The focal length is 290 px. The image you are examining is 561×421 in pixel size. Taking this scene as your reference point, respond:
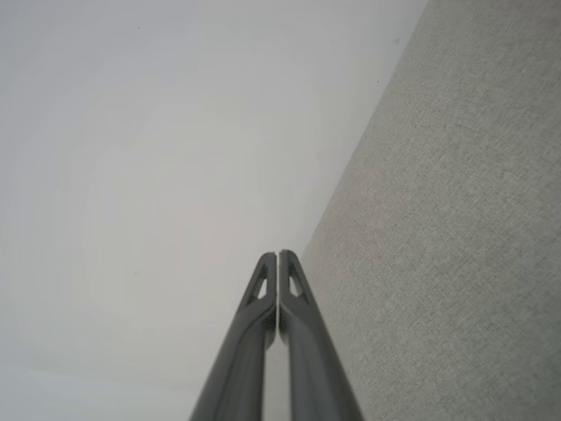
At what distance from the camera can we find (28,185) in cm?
55.1

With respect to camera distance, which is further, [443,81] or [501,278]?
[443,81]

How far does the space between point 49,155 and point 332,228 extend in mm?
560

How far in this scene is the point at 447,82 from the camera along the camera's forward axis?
238 mm

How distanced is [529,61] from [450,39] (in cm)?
10.9

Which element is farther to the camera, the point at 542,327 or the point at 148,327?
the point at 148,327

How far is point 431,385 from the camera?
177 millimetres

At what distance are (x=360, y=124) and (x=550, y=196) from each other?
0.46 metres

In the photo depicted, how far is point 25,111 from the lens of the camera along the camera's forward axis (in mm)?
501

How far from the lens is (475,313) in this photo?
0.528 ft

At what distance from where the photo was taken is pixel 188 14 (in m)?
0.47

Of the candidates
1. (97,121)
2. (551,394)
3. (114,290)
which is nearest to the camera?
(551,394)

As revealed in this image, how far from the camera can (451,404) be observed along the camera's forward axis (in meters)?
0.16

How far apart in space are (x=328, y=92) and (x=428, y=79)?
0.29 m

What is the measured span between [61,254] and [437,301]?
733 mm

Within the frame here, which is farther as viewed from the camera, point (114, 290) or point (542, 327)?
point (114, 290)

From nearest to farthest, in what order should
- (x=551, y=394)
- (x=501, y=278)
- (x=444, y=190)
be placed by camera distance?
1. (x=551, y=394)
2. (x=501, y=278)
3. (x=444, y=190)

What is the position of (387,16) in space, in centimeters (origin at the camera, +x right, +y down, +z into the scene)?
(18.2, -32.7, 48.2)

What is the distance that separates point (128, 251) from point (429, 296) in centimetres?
65.9

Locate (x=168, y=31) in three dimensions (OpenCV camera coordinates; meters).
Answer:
(-0.189, -0.303, 0.476)

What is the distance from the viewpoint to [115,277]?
2.201ft

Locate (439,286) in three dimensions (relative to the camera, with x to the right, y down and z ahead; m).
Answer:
(0.103, 0.050, 0.188)

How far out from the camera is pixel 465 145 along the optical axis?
0.653 feet
